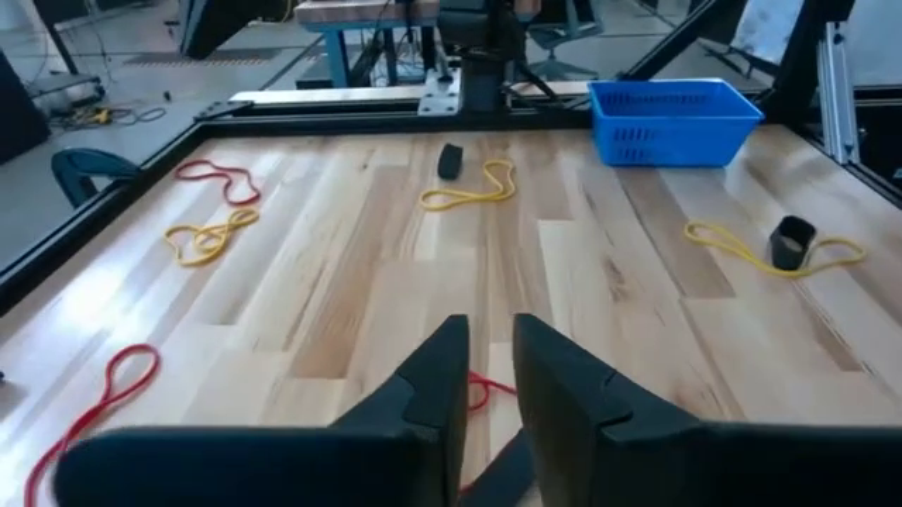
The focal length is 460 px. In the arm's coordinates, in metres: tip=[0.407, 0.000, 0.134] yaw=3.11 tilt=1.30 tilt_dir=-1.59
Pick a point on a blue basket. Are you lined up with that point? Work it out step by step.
Blue basket: pixel (678, 121)
Spot straight below the gripper: below the picture
Error right in the picture ≈ 0.200 m
Error up in the picture ≈ 0.349 m
Picture right, in the arm's axes = (cos(yaw), sin(yaw)) = (cos(3.11), sin(3.11)) = (-1.000, 0.032)
Picture up, in the arm's axes = (-sin(yaw), cos(yaw)) = (-0.032, -1.000)
Move = error right × picture right + error up × picture up = 0.200 × (-1.000, 0.032) + 0.349 × (-0.032, -1.000) = (-0.211, -0.343) m
Target = tip + move = (0.407, 0.000) + (-0.211, -0.343) = (0.196, -0.343) m
Length of the move = √((-0.211)² + (-0.343)²) = 0.403 m
Lined up (within 0.02 m)? 0.403 ≥ 0.02, so no
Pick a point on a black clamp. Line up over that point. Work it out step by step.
Black clamp: pixel (794, 234)
Spot straight below the gripper: below the picture
Error right in the picture ≈ 0.249 m
Error up in the picture ≈ 0.220 m
Picture right, in the arm's axes = (cos(yaw), sin(yaw)) = (cos(3.11), sin(3.11)) = (-1.000, 0.032)
Picture up, in the arm's axes = (-sin(yaw), cos(yaw)) = (-0.032, -1.000)
Move = error right × picture right + error up × picture up = 0.249 × (-1.000, 0.032) + 0.220 × (-0.032, -1.000) = (-0.256, -0.212) m
Target = tip + move = (0.407, 0.000) + (-0.256, -0.212) = (0.151, -0.212) m
Length of the move = √((-0.256)² + (-0.212)²) = 0.332 m
Lined up already (within 0.02 m)? 0.332 ≥ 0.02, so no
